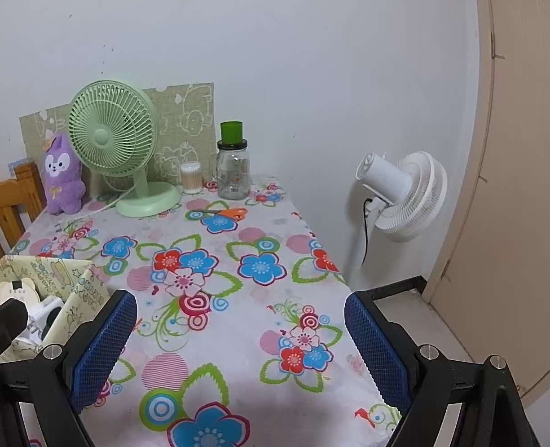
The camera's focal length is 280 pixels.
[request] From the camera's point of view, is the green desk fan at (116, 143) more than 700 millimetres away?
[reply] No.
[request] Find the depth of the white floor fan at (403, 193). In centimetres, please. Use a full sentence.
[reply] The white floor fan at (403, 193) sits 74.1 centimetres from the camera.
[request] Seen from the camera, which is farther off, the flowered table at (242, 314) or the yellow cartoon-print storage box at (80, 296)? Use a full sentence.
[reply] Between the yellow cartoon-print storage box at (80, 296) and the flowered table at (242, 314), the one that lies farther from the camera is the flowered table.
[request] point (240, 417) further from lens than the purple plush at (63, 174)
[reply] No.
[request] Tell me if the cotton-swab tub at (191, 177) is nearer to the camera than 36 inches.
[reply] Yes.
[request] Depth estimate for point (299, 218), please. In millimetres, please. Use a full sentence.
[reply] Seen from the camera, point (299, 218) lies at a depth of 612 millimetres.
